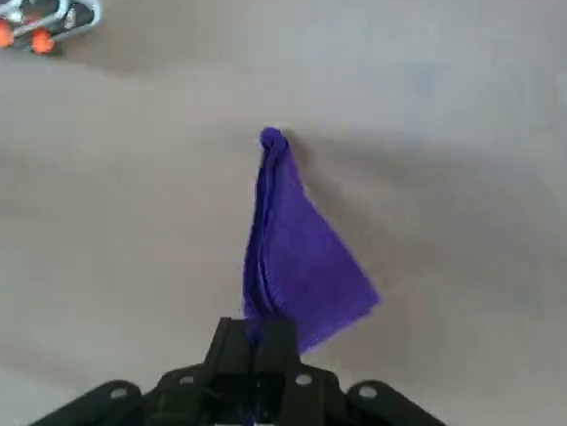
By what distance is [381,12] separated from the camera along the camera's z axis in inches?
14.28

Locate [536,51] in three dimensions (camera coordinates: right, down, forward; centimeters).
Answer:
(23.1, -14.8, 34.5)

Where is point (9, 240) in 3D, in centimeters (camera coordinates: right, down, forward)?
(-40.8, 4.1, 55.3)

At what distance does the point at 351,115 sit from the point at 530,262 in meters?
0.25

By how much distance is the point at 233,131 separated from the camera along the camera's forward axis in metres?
0.43

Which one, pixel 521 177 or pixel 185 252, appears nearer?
pixel 521 177

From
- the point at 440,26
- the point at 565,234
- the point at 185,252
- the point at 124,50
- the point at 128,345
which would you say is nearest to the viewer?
the point at 440,26

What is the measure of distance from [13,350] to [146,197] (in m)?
0.41

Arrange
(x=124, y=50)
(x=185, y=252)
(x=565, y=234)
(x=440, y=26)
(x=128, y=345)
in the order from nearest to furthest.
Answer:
(x=440, y=26) → (x=565, y=234) → (x=124, y=50) → (x=185, y=252) → (x=128, y=345)

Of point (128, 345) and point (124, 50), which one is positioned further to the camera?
point (128, 345)

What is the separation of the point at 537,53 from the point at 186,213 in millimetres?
403

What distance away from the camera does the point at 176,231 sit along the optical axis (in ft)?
1.59

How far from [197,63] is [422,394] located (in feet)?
1.59

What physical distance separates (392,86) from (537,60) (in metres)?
0.13

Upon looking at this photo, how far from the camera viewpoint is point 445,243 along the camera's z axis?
41.4 cm

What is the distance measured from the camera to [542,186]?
0.38 meters

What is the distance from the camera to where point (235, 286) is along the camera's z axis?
1.605 ft

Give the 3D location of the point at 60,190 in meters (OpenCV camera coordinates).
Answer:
(-0.302, -0.031, 0.506)

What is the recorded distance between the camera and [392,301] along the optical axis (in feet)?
1.47

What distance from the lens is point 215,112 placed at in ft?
1.40

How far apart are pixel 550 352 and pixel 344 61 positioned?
0.40 metres

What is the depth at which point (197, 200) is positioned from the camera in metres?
0.47

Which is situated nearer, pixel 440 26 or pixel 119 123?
pixel 440 26
